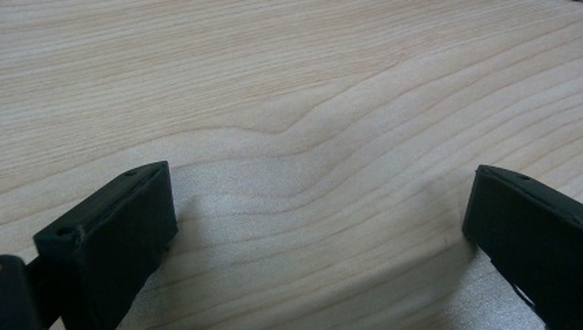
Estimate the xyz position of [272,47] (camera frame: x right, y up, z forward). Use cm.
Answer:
(-0.9, 5.4, 13.6)

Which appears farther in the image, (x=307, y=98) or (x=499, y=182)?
(x=307, y=98)

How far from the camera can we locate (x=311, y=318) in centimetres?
8.9

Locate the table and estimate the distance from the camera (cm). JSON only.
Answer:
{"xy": [289, 83], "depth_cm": 12.8}

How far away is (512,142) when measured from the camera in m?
0.117

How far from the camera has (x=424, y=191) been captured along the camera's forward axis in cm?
11.0

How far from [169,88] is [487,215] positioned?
12.1 cm

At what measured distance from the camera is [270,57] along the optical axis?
5.27 inches

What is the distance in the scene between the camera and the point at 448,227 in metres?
0.103

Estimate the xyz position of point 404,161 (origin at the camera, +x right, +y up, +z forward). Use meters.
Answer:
(0.044, 0.001, 0.115)

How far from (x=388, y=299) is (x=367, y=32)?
4.51 inches

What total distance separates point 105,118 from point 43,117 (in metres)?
0.024

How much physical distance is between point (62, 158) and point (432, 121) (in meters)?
0.146

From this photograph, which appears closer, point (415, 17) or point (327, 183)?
point (327, 183)

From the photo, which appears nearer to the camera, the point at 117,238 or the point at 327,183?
the point at 117,238

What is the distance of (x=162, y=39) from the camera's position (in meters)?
0.137

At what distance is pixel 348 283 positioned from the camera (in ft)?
0.308

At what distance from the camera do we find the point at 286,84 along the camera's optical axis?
12.7 cm
